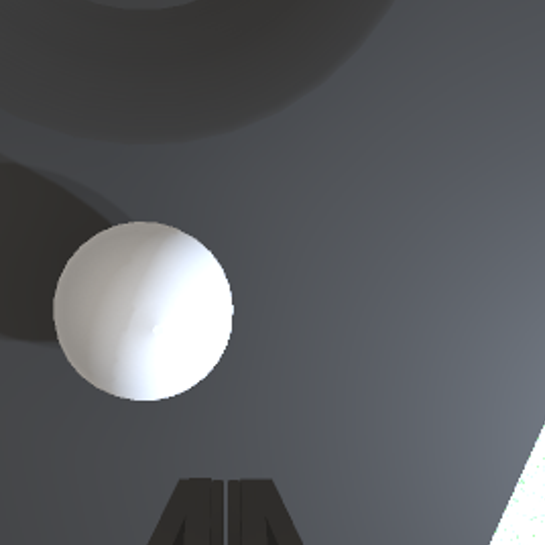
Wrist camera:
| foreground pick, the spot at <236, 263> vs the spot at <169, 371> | The spot at <169, 371> |
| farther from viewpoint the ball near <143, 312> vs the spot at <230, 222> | The spot at <230, 222> |
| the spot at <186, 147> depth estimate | 11.1 inches |
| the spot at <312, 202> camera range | 11.8 inches |
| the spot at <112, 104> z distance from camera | 10.2 inches |
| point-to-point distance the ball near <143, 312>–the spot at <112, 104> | 2.8 inches |
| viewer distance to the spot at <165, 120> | 10.3 inches |
